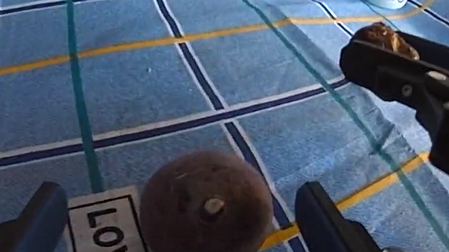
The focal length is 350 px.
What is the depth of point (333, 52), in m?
0.25
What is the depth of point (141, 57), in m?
0.23
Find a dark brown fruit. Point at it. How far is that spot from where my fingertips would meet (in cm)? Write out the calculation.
Where the fingertips would meet: at (179, 185), depth ~ 13.1 cm
Dark brown fruit: at (207, 204), depth ~ 10.8 cm
Forward = object depth - fingertip depth = 10.8 - 13.1 = -2.3 cm
Right of the fingertips ~ 0.9 cm
Down from the fingertips ~ 0.1 cm
Straight-line distance = sqrt(forward**2 + right**2 + down**2) = sqrt((-2.3)**2 + 0.9**2 + 0.1**2) = 2.5 cm
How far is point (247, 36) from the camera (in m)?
0.26
